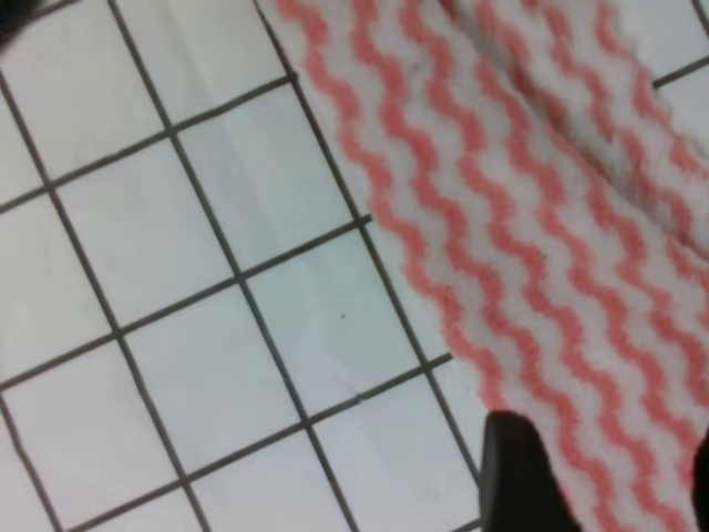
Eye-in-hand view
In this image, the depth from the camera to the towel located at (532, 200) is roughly 7.8 in.
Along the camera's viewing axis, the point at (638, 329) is 8.0 in out.
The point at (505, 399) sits 8.0 in from the camera.
